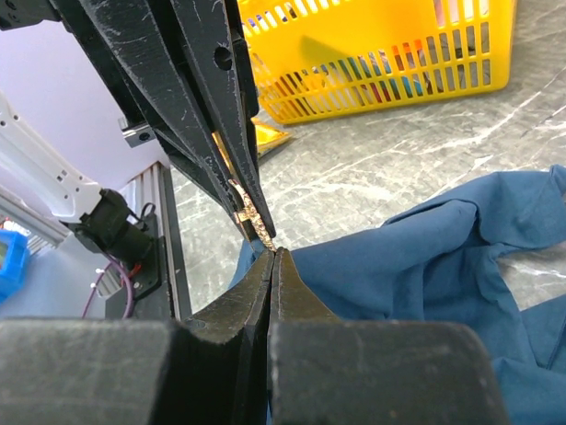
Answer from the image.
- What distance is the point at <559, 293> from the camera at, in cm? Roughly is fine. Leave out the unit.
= 30
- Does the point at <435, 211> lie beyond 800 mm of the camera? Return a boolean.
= False
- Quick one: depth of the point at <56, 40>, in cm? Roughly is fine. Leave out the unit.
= 66
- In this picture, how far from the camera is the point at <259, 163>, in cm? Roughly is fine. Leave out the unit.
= 65
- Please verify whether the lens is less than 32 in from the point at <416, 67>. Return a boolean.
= True
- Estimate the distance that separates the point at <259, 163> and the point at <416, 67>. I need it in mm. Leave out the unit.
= 301
